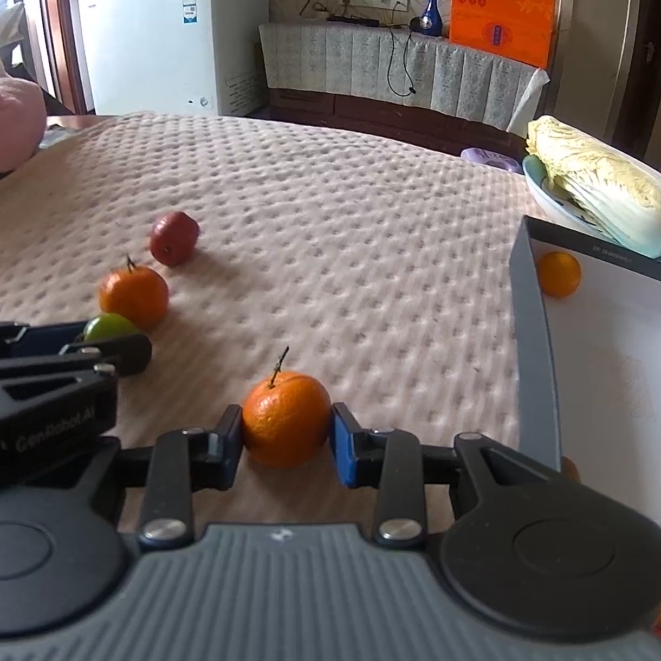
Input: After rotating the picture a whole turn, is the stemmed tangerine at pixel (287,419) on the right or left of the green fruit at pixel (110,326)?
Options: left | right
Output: right
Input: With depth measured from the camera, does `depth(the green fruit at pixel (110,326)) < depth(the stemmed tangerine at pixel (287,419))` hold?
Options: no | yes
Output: no
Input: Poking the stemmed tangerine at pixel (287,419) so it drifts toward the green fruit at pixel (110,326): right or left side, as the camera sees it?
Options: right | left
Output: right
